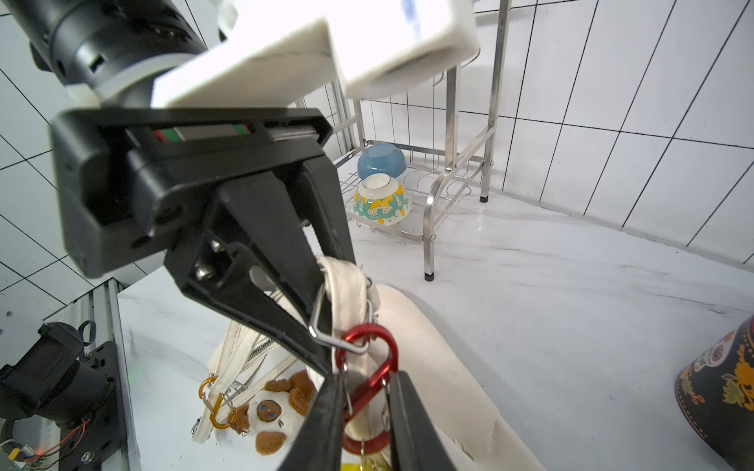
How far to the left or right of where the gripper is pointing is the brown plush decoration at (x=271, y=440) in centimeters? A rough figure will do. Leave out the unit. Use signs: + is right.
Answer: -11
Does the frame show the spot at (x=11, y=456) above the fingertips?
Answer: No
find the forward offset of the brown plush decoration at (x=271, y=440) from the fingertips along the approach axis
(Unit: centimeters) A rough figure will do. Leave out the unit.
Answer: 11
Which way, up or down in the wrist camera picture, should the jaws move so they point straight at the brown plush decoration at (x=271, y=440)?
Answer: down
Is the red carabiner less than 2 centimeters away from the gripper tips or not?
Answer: Yes
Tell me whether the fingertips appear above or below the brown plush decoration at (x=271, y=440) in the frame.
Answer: Above
